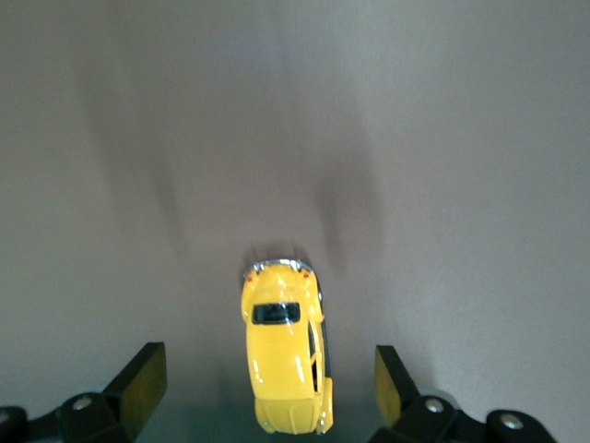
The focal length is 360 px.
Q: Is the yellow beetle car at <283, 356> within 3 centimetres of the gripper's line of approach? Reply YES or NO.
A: YES
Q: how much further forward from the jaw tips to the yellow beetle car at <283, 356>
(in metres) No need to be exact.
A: 0.02 metres along the approach axis.
